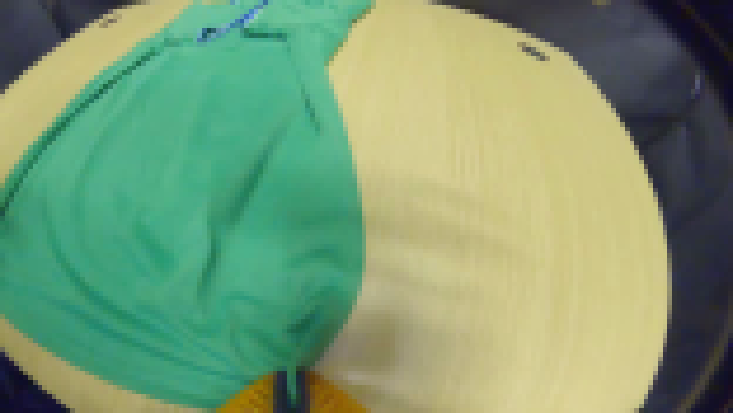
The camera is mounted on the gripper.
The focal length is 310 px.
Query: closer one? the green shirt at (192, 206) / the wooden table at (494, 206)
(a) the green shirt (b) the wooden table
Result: (a) the green shirt
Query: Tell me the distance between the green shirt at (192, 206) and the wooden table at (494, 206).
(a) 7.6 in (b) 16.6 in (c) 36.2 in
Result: (a) 7.6 in
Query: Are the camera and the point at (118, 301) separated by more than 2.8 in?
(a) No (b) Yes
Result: (b) Yes
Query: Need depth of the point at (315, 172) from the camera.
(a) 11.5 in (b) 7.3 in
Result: (b) 7.3 in
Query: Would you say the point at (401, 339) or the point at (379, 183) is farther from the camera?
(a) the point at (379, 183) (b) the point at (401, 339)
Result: (a) the point at (379, 183)
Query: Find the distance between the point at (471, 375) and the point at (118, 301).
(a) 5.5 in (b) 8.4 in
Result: (b) 8.4 in
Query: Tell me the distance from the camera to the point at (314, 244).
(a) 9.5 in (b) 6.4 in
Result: (b) 6.4 in
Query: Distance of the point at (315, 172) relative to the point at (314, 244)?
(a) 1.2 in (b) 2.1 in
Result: (b) 2.1 in
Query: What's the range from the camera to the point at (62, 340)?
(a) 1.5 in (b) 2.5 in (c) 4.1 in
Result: (c) 4.1 in
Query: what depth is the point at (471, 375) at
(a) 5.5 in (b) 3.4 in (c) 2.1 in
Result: (a) 5.5 in
